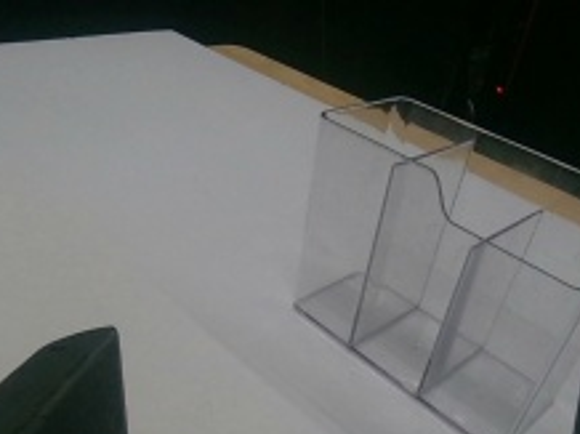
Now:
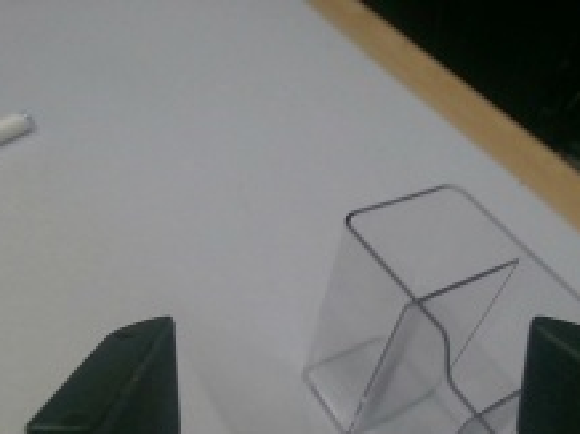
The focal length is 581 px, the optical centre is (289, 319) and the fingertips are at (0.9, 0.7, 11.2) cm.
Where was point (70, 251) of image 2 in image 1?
[38, 240]
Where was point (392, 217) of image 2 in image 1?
[359, 116]
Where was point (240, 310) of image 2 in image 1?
[218, 269]
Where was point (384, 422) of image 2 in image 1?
[381, 332]
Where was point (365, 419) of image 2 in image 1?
[363, 332]
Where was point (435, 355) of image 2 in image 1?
[428, 204]
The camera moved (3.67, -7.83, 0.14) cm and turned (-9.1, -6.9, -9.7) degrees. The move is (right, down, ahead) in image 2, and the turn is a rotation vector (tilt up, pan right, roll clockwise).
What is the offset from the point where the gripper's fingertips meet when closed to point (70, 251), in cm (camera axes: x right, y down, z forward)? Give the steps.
Match in image 1: (38, 240)
Lens distortion: small
With the camera's turn undone = (38, 240) rotated by (9.1, 6.9, 9.7) degrees = (133, 113)
Disparity in y = 113 - 251 = -138 px
Pixels from centre = 113 - 319 = -206 px
Depth = (focal length × move down - pixels from centre × move ahead) / disparity = (581 × (-7.83) - (-206) × 0.14) / (-138) = (-4549.23 - (-28.84)) / (-138) = -4520.39 / (-138) = 32.8 cm
Right of the camera = (x - centre x) × depth / focal length = (70 - 289) × 32.8 / 581 = -12.4 cm
Down from the camera = (y - centre y) × depth / focal length = (251 - 319) × 32.8 / 581 = -3.8 cm
From the fingertips = (right, down, depth) - fingertips = (-12.4, -3.8, 32.8) - (0.9, 0.7, 11.2) = (-13.3, -4.5, 21.6) cm
Between the fingers? no
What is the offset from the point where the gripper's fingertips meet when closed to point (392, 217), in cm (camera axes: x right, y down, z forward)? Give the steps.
Match in image 1: (359, 116)
Lens distortion: small
With the camera's turn undone = (359, 116) rotated by (9.1, 6.9, 9.7) degrees = (484, 21)
Disparity in y = 21 - 217 = -196 px
Pixels from centre = 21 - 319 = -298 px
Depth = (focal length × move down - pixels from centre × move ahead) / disparity = (581 × (-7.83) - (-298) × 0.14) / (-196) = (-4549.23 - (-41.72)) / (-196) = -4507.51 / (-196) = 23.0 cm
Right of the camera = (x - centre x) × depth / focal length = (392 - 289) × 23.0 / 581 = 4.1 cm
Down from the camera = (y - centre y) × depth / focal length = (217 - 319) × 23.0 / 581 = -4.0 cm
From the fingertips = (right, down, depth) - fingertips = (4.1, -4.0, 23.0) - (0.9, 0.7, 11.2) = (3.2, -4.7, 11.8) cm
Between the fingers? no
